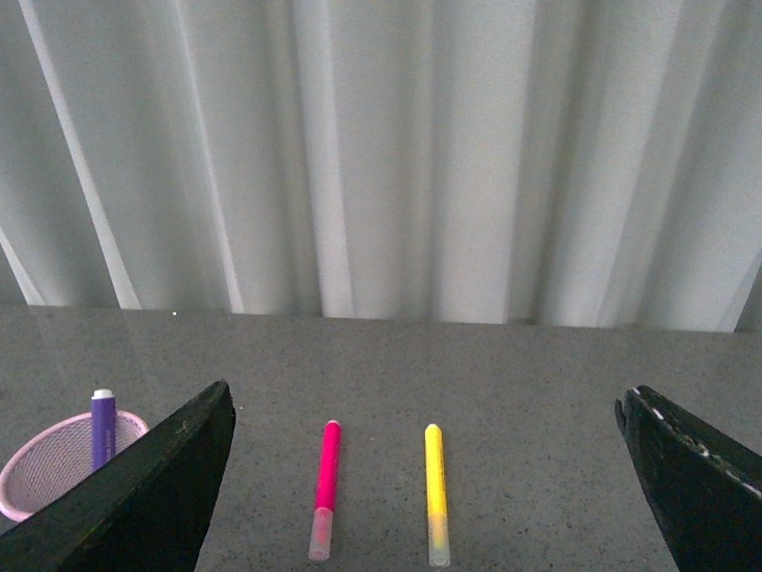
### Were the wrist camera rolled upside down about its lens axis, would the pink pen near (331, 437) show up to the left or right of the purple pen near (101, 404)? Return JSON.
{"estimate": "left"}

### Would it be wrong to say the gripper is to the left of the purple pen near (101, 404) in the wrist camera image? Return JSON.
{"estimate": "yes"}

